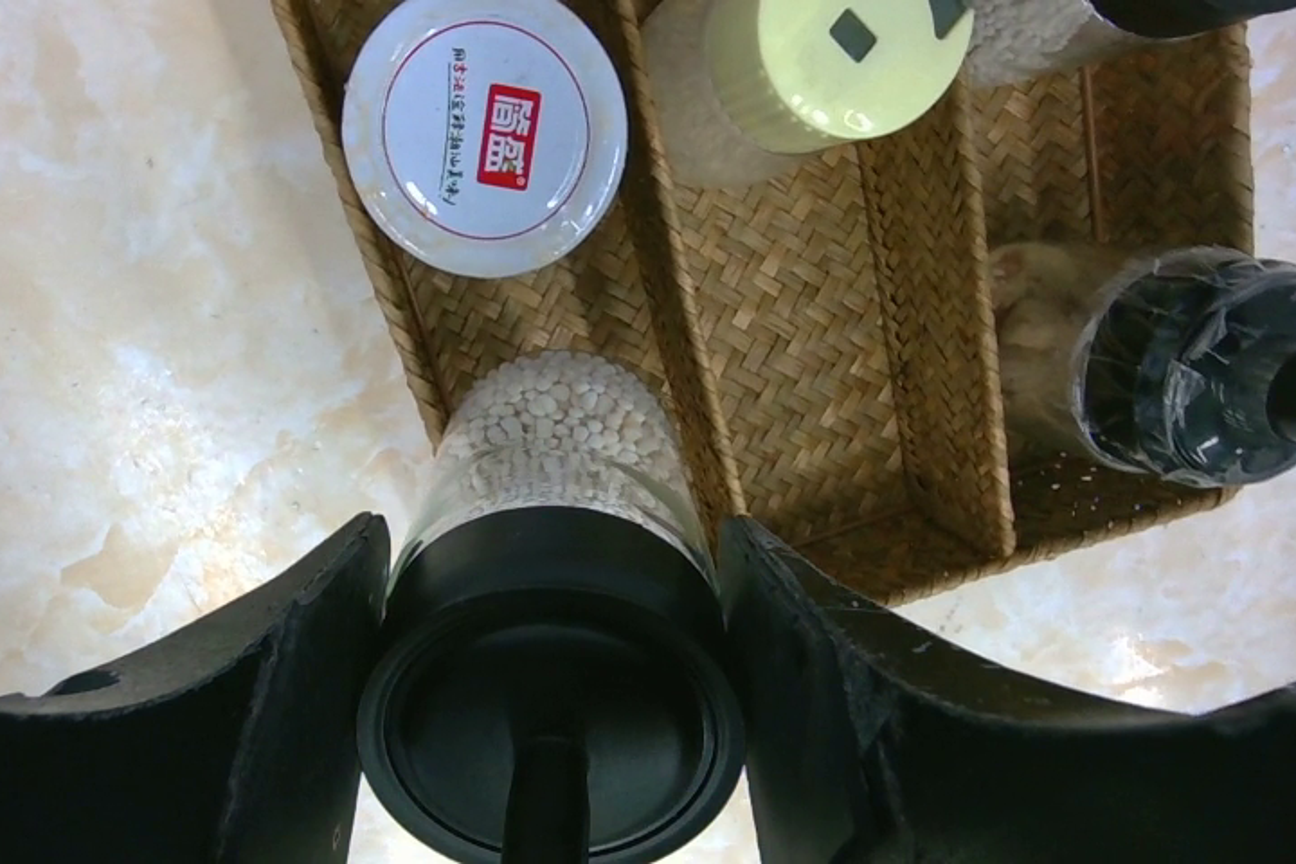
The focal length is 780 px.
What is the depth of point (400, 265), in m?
0.254
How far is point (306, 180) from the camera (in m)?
0.256
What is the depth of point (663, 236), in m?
0.223
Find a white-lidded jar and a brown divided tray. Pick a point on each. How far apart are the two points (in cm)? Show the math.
White-lidded jar: at (486, 107), depth ≈ 16.5 cm
Brown divided tray: at (787, 301), depth ≈ 28.4 cm
Difference across the image ≈ 10.2 cm
Depth difference = 28.4 − 16.5 = 11.9 cm
Distance = √(difference across the image² + depth difference²) = √(10.2² + 11.9²) = 15.7 cm
